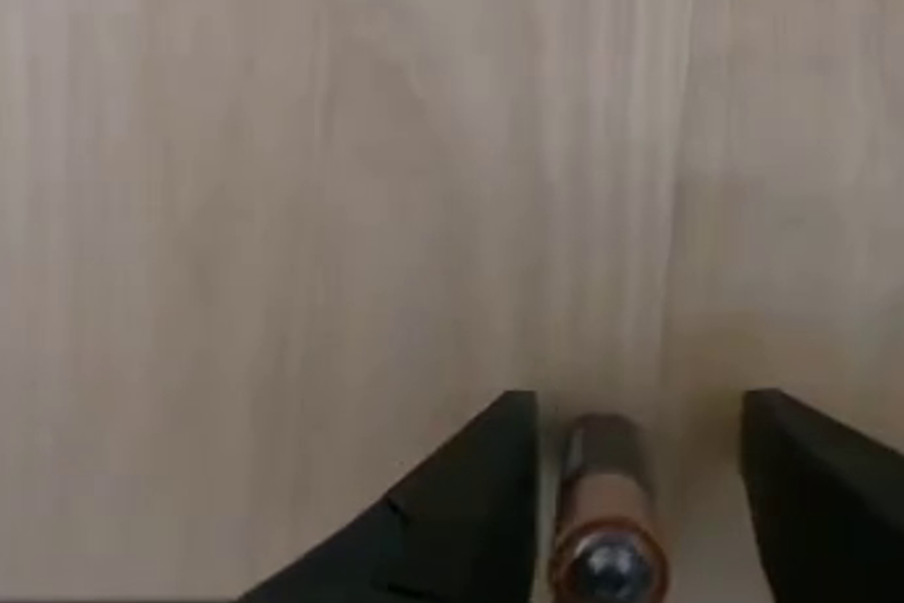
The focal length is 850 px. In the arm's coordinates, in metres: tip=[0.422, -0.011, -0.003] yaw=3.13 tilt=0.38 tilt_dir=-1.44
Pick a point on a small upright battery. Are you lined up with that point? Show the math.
Small upright battery: pixel (603, 564)
Where the gripper would land: (640, 423)
Offset right in the image: about -0.004 m
Offset up in the image: about -0.008 m
Image right, in the arm's axes = (cos(yaw), sin(yaw)) = (cos(3.13), sin(3.13)) = (-1.000, 0.012)
Image up, in the arm's axes = (-sin(yaw), cos(yaw)) = (-0.012, -1.000)
Move = offset right * image right + offset up * image up = -0.004 * (-1.000, 0.012) + (-0.008) * (-0.012, -1.000) = (0.004, 0.008) m
Target = tip + move = (0.422, -0.011) + (0.004, 0.008) = (0.426, -0.003) m
Distance to move = sqrt(0.004^2 + 0.008^2) = 0.009 m
Lined up (within 0.02 m)? 0.009 < 0.02, so yes
